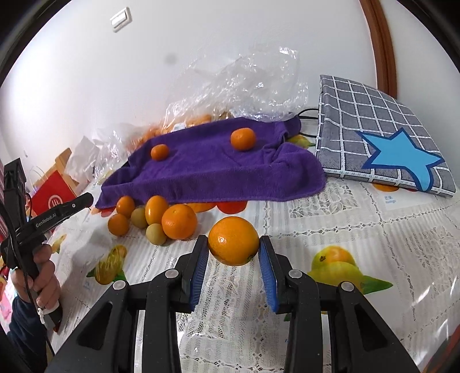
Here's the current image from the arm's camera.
Towing the bigger orange at [233, 238] and the small orange at [179, 222] away from the lens together, is the bigger orange at [233, 238] the trailing one?
Answer:
Yes
If the small orange at [179, 222] and the bigger orange at [233, 238] were towed in a line straight toward the camera, would the small orange at [179, 222] be in front?
Answer:
No
